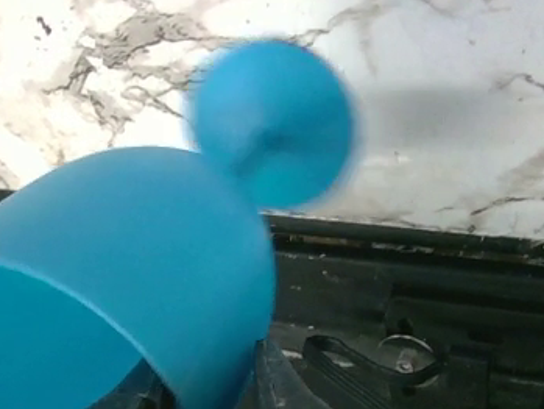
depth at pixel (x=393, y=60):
9.2 inches
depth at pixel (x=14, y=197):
5.6 inches
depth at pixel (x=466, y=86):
8.9 inches
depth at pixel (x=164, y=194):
5.7 inches
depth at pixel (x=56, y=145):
13.2 inches
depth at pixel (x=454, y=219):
9.9 inches
